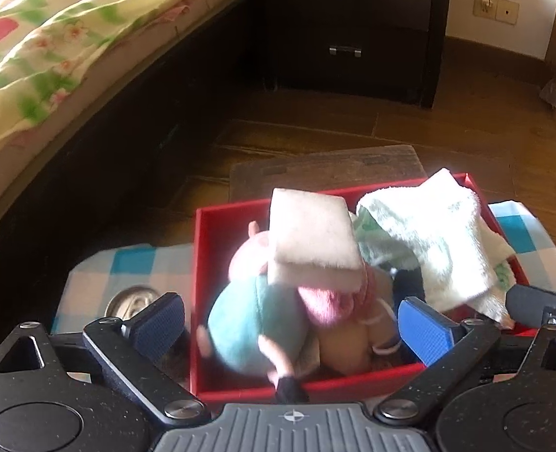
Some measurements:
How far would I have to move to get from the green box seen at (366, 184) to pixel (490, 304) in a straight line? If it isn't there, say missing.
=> missing
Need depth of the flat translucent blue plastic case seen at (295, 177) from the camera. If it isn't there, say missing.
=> missing
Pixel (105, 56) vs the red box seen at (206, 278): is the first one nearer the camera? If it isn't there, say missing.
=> No.
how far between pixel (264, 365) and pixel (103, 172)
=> 47.6 centimeters.
